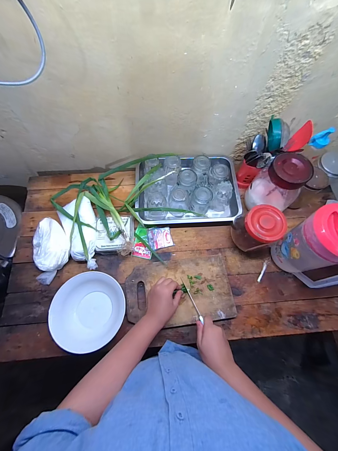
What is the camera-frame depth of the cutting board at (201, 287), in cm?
57.0
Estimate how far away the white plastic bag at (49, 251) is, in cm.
57.9
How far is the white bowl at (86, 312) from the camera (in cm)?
53.4
